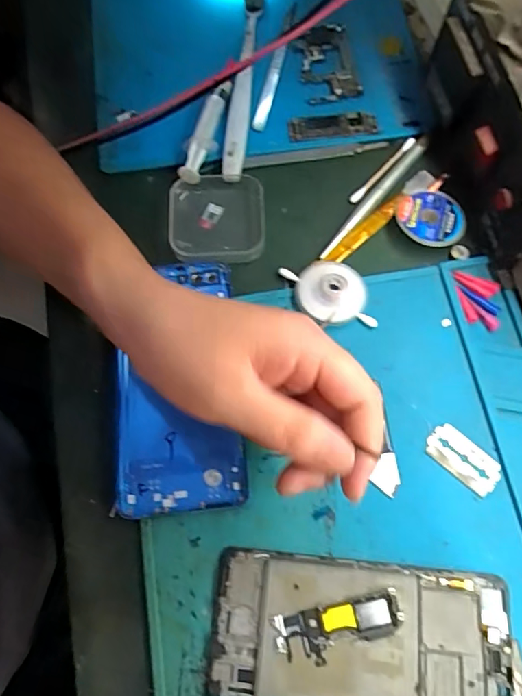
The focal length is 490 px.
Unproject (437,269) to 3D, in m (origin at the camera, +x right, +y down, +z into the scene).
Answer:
(0.116, -0.051, 0.322)

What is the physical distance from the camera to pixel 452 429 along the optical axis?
0.945 ft

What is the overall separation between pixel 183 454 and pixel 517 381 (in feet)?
0.668

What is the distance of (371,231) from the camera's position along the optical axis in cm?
33.5

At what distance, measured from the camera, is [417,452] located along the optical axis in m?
0.285

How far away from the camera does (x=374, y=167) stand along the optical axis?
354 mm

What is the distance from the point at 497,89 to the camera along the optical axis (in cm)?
27.9

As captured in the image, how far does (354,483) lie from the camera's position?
21.2cm

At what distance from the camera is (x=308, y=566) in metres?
0.264

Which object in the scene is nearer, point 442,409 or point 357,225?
point 442,409

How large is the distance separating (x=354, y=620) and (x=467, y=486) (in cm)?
9.7

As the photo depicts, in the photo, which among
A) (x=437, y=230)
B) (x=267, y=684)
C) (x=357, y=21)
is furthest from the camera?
(x=357, y=21)

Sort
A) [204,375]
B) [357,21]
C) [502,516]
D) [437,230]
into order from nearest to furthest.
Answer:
1. [204,375]
2. [502,516]
3. [437,230]
4. [357,21]

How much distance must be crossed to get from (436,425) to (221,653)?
171 mm

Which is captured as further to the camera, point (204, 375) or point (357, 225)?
point (357, 225)

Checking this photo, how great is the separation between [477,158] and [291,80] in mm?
153

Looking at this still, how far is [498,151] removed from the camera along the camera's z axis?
28.6 cm

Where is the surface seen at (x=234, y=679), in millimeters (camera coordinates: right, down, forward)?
(-13, 167, 247)

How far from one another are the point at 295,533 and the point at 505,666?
0.121 metres

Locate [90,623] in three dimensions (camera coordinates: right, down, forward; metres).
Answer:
(-0.090, 0.146, 0.260)

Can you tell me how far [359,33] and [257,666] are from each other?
43.7 centimetres

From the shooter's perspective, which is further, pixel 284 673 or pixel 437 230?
pixel 437 230

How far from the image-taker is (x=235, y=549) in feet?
0.877
